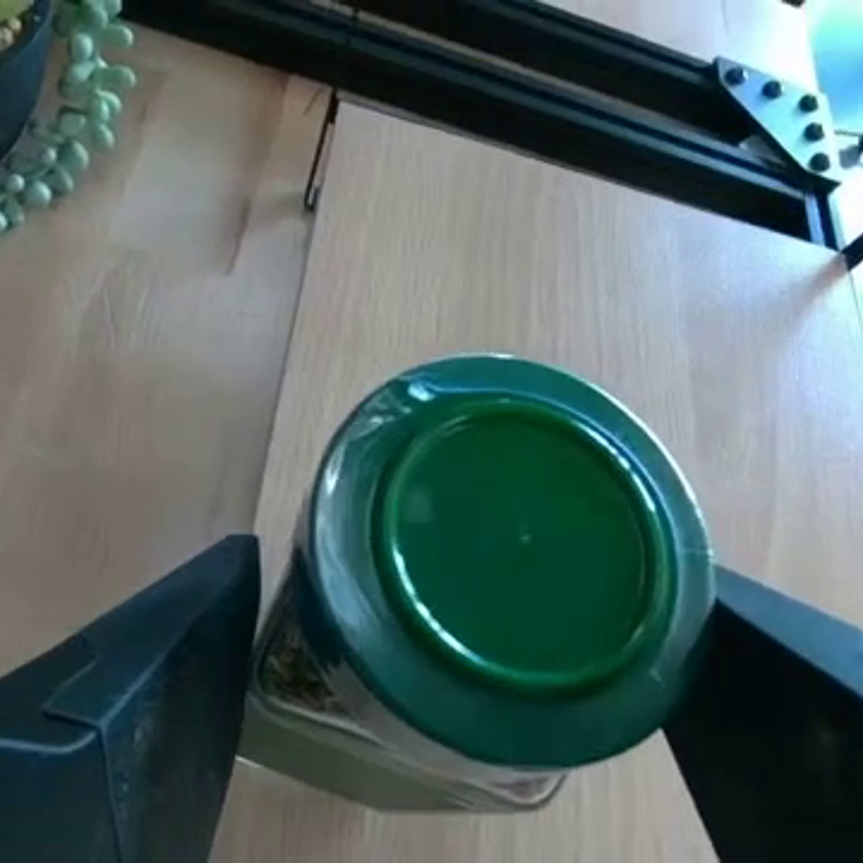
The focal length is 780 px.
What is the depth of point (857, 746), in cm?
6.2
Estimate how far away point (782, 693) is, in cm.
7.1
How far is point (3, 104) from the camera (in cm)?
22.4
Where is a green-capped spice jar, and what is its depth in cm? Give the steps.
Position in the image: (473, 655)
Opposite edges: (295, 532), (691, 663)
Size in pixels = √((691 - 295)² + (663 - 532)²) = 417 px
Real size ≈ 4.3 cm
Distance from the camera = focal length · real size / size in pixels = 780 · 4.3 / 417 = 8.0 cm
